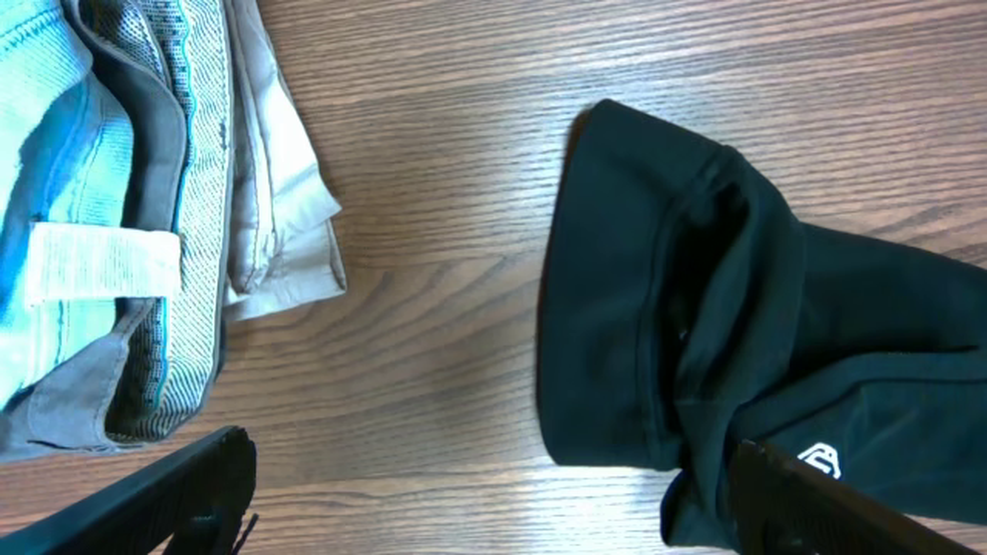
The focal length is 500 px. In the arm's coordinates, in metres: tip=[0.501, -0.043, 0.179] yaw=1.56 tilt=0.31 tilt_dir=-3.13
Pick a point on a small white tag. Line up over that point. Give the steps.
Small white tag: at (90, 261)
Going straight down, the gripper lands at: (495, 292)
Error right in the picture ~ -0.147 m
Error up in the picture ~ 0.024 m
Picture right, in the arm's axes = (cos(yaw), sin(yaw)) = (cos(1.56), sin(1.56)) = (0.011, 1.000)
Picture up, in the arm's axes = (-sin(yaw), cos(yaw)) = (-1.000, 0.011)
Move = error right * picture right + error up * picture up = -0.147 * (0.011, 1.000) + 0.024 * (-1.000, 0.011) = (-0.026, -0.147) m
New position = tip + move = (0.501, -0.043) + (-0.026, -0.147) = (0.475, -0.190) m
Distance to move = sqrt((-0.026)**2 + (-0.147)**2) = 0.149 m
Already lined up (within 0.02 m)? 0.149 >= 0.02, so no
